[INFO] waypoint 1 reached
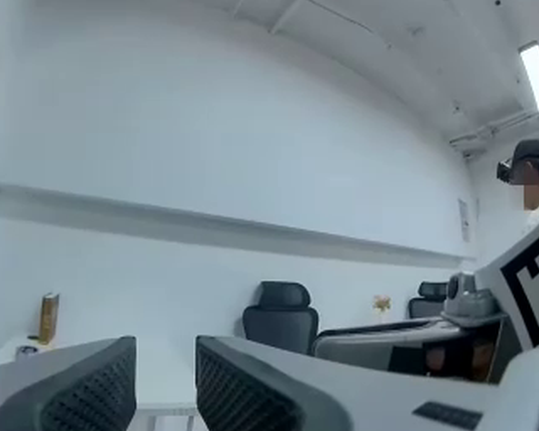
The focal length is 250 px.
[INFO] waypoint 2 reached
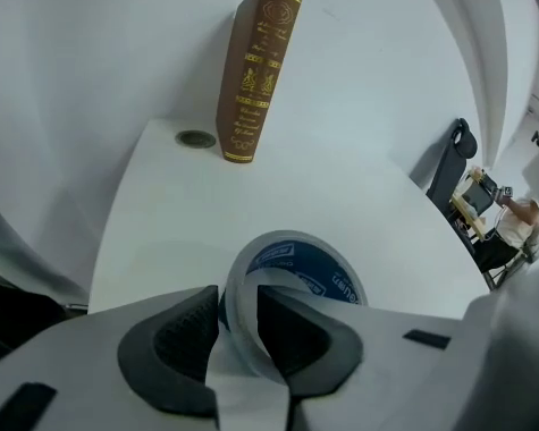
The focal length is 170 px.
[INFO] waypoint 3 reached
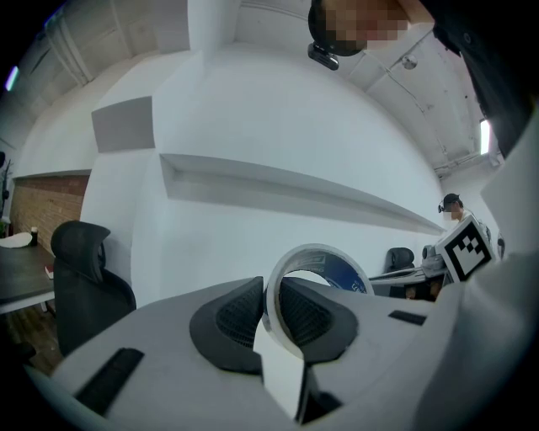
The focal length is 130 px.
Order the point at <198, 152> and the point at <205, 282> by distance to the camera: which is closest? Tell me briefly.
Looks like the point at <198, 152>.
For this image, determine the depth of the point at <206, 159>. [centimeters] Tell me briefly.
Roughly 44.3 centimetres.
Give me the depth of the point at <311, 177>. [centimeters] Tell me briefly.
About 53.7 centimetres from the camera.
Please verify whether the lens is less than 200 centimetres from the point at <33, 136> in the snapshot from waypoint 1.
Yes
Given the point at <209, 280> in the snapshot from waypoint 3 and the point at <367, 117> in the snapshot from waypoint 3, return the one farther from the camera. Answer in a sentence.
The point at <367, 117> in the snapshot from waypoint 3 is the farther one.
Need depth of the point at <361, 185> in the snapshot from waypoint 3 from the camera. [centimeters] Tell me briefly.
Close to 60.6 centimetres.
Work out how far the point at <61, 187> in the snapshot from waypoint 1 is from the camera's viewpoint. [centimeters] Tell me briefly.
85.3 centimetres.
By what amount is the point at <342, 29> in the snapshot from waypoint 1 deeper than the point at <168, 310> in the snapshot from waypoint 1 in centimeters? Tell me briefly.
70.5 centimetres farther.
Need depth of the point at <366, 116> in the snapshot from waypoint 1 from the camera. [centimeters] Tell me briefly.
Depth: 234.9 centimetres.
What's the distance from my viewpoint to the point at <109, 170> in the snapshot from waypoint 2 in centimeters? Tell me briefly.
27.8 centimetres.
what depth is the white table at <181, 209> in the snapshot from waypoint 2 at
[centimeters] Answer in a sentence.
It's about 15.2 centimetres away.
